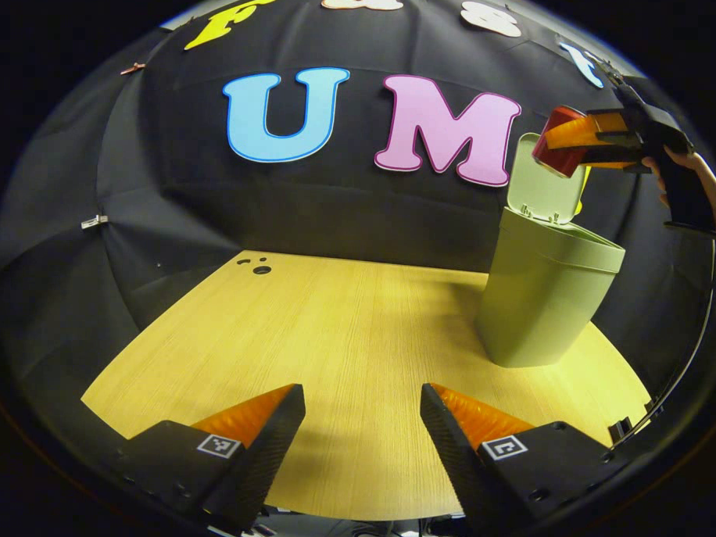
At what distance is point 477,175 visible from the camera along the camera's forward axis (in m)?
0.545

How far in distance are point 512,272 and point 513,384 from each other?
21.9 centimetres

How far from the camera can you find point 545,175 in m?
0.364

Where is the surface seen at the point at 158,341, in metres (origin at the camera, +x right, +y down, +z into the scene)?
(-0.389, 0.156, 0.351)

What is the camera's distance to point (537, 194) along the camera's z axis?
38.7cm

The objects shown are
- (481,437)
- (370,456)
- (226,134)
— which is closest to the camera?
(481,437)

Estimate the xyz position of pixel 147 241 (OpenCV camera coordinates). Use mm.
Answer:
(-660, -104, 574)

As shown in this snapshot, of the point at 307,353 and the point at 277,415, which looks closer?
the point at 277,415

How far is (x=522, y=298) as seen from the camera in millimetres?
317

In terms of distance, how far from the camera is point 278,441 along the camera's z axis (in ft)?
0.296

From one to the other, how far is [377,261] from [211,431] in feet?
2.234

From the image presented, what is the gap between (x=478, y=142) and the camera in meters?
0.496

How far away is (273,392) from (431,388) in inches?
3.80

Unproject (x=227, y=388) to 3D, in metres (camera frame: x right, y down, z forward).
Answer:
(-0.195, 0.199, 0.295)

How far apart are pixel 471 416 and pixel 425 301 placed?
1.612ft

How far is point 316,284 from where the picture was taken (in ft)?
2.046

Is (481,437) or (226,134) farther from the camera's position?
(226,134)

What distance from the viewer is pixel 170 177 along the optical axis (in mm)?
570

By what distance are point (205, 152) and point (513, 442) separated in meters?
0.818

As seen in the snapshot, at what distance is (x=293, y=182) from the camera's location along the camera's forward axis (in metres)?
0.609

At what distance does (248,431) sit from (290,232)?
0.663 meters

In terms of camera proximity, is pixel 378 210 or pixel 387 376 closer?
pixel 387 376

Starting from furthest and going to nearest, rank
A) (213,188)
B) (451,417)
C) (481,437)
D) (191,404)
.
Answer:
(213,188) → (191,404) → (451,417) → (481,437)
